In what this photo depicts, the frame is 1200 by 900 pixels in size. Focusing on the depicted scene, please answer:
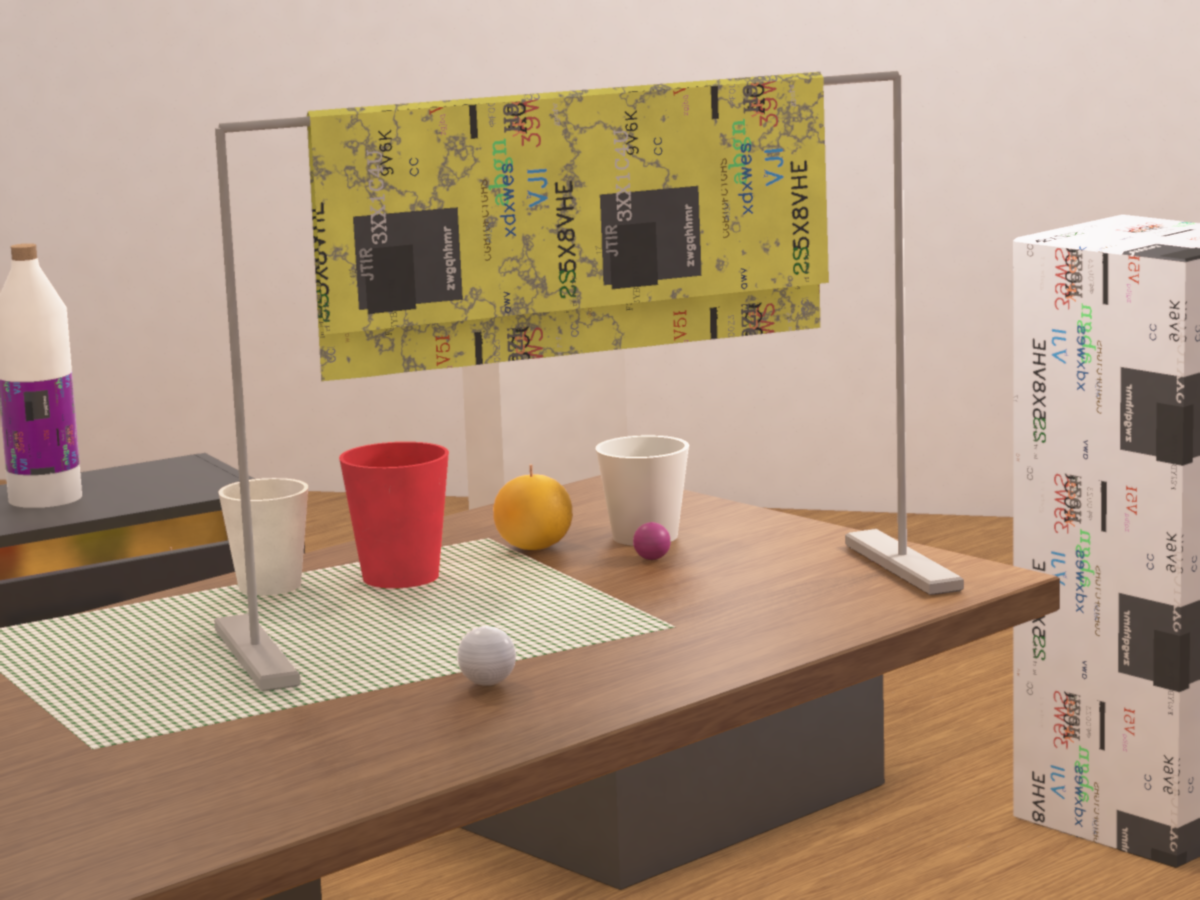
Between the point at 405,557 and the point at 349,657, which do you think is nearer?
the point at 349,657

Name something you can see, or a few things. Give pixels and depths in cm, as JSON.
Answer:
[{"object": "ball", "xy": [486, 656], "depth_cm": 199.2}]

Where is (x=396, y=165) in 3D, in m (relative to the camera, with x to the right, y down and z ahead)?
(-0.149, -0.209, 2.044)

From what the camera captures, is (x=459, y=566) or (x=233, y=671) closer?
(x=233, y=671)

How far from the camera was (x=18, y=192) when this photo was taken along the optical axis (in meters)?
5.945

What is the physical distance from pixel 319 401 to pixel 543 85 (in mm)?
845

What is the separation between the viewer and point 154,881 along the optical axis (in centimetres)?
168.1

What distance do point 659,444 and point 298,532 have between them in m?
0.337

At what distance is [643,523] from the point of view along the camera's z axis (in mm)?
2352

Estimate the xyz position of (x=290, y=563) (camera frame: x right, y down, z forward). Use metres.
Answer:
(-0.251, 0.092, 2.257)

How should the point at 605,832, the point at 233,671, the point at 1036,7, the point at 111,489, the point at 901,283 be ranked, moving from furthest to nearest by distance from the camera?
1. the point at 1036,7
2. the point at 605,832
3. the point at 111,489
4. the point at 901,283
5. the point at 233,671

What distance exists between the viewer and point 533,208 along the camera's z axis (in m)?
2.085

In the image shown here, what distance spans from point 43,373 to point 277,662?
1350 millimetres

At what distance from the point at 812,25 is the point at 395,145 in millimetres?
3456

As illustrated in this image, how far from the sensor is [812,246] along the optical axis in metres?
2.167

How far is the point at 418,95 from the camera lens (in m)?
5.649

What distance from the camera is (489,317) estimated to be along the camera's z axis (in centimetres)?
209.1

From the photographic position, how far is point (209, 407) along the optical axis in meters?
5.946
